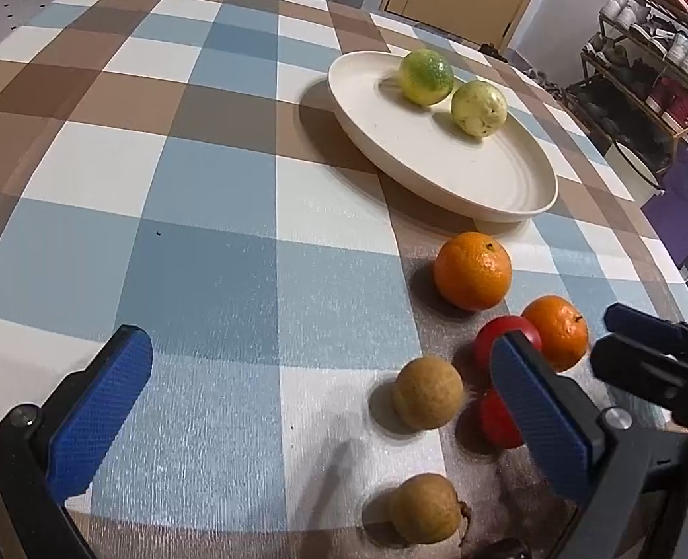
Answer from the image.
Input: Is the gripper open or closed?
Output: The gripper is open.
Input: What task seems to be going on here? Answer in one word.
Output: Sorting
Input: Estimate the camera's range to the cream plate at (x=464, y=167). Report lengths in inches.
Output: 12.3 inches
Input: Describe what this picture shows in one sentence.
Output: A gripper with blue pads is over a table with a checked cloth, where two greenish citrus fruits sit on a pale plate and orange, red and brown round fruits lie nearby.
Input: How far is the spot at pixel (x=469, y=336) from me, looking through this camera? Report lengths in inches.
Output: 8.5 inches
